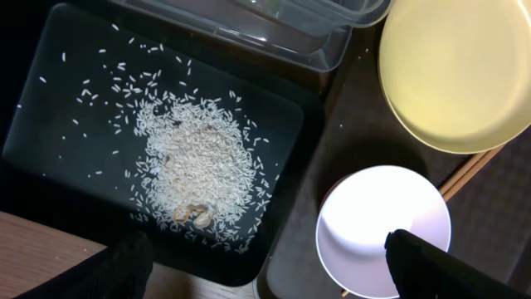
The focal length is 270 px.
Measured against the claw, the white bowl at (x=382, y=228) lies right.
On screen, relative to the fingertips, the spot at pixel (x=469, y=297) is lower.
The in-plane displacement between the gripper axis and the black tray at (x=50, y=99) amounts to 7.8 in left and 0.3 in up.
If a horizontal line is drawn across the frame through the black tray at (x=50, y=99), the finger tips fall below it.
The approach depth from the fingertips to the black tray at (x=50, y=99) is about 6.6 in.
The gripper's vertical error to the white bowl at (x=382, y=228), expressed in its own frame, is 5.0 in down.
